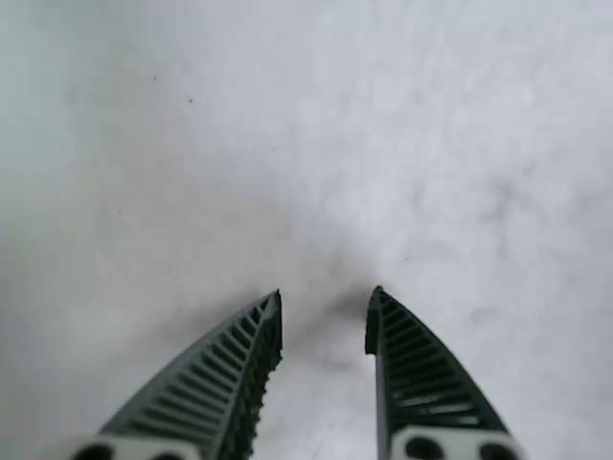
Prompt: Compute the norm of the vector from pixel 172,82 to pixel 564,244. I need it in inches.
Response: 5

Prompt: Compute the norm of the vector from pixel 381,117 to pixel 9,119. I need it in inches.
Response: 5

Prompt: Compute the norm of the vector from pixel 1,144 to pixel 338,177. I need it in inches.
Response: 4

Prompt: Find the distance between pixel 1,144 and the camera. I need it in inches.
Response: 5

